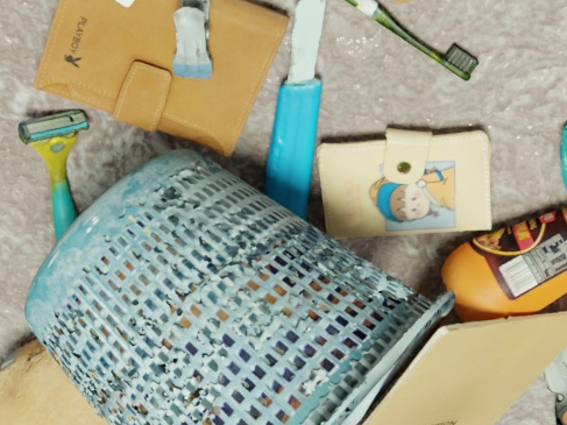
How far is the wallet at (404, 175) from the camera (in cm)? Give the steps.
Opposite edges: (319, 185), (490, 176)
True span ~ 11.5 cm
Apparent span = sqrt((490 - 319)**2 + (185 - 176)**2) = 171 px
Focal length ~ 1070 px
Distance = focal length * true span / apparent span = 1070 * 11.5 / 171 = 72.0 cm
